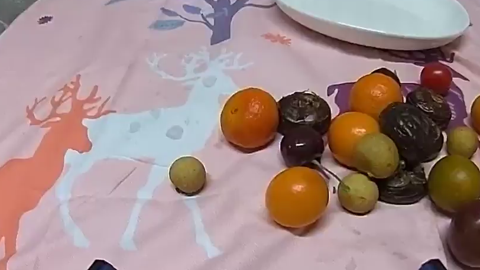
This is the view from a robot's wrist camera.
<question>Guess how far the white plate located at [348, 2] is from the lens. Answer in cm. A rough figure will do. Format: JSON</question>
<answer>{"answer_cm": 45}</answer>
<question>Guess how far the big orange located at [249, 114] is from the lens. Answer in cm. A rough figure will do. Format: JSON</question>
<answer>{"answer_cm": 25}</answer>
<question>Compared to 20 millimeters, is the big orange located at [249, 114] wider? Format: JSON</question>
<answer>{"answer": true}</answer>
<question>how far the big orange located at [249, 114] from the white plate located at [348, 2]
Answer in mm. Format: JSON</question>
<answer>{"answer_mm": 299}</answer>
